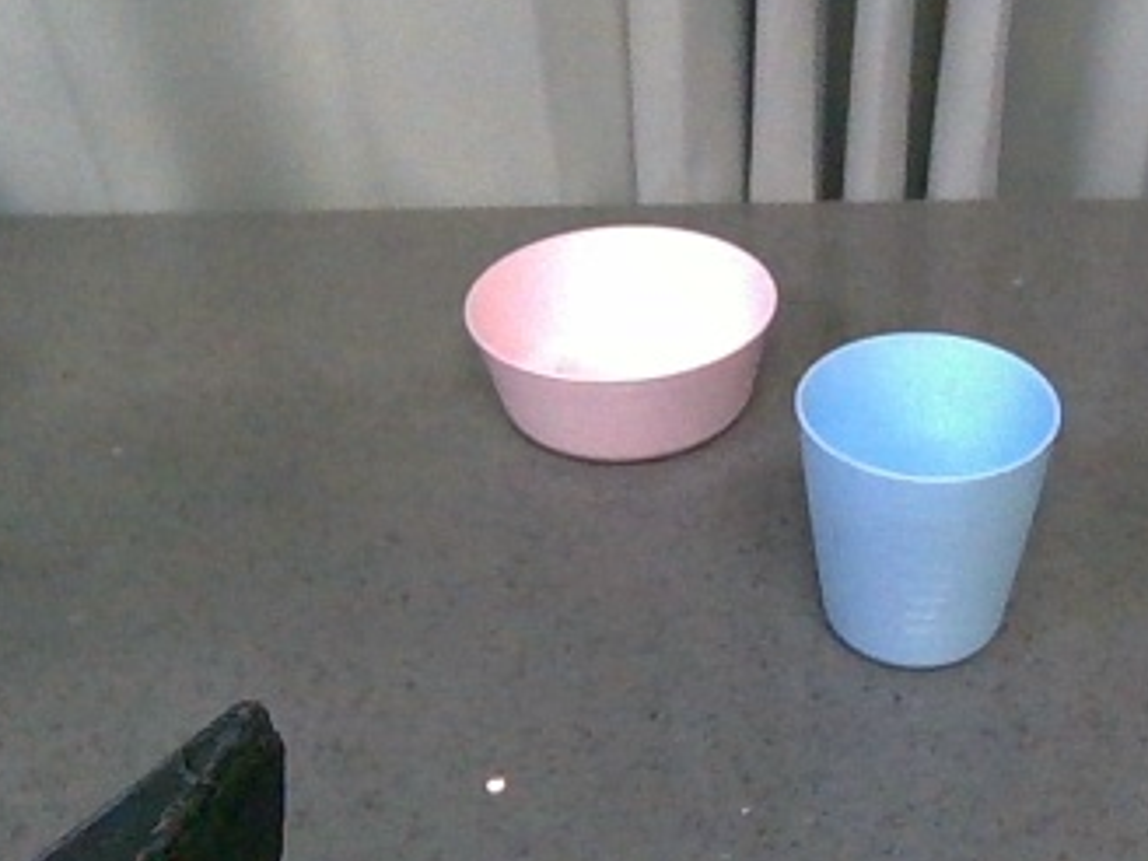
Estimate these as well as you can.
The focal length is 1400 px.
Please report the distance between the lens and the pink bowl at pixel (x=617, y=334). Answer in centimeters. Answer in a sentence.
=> The scene depth at the pink bowl at pixel (x=617, y=334) is 59.4 centimeters.
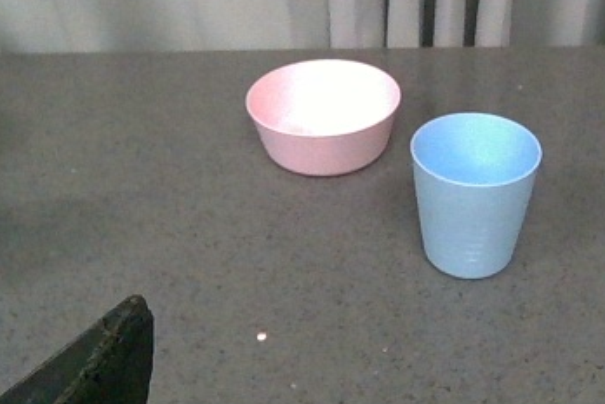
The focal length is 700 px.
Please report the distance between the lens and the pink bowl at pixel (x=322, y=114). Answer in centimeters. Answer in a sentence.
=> The scene depth at the pink bowl at pixel (x=322, y=114) is 59.4 centimeters.
